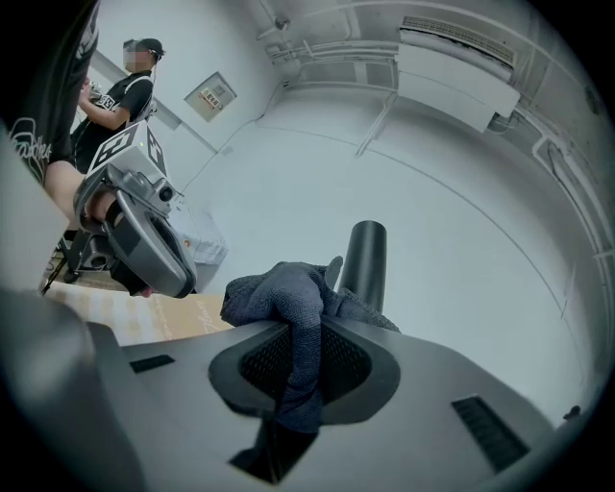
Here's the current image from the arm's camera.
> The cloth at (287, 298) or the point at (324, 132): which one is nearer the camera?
the cloth at (287, 298)
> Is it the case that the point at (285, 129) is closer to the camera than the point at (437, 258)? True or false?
false
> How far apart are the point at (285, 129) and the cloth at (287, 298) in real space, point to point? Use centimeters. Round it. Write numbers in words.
two hundred four centimetres
